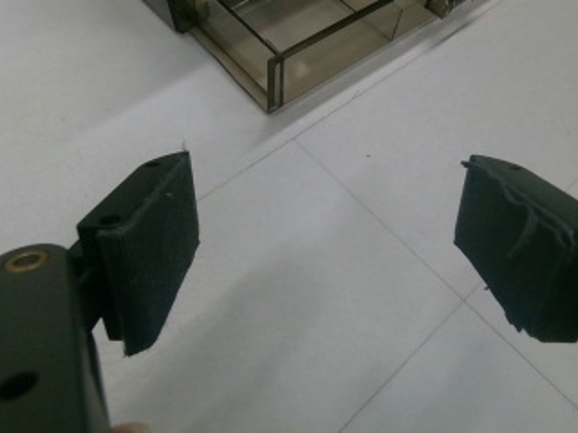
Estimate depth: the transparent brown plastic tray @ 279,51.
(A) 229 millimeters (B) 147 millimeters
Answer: (B) 147 millimeters
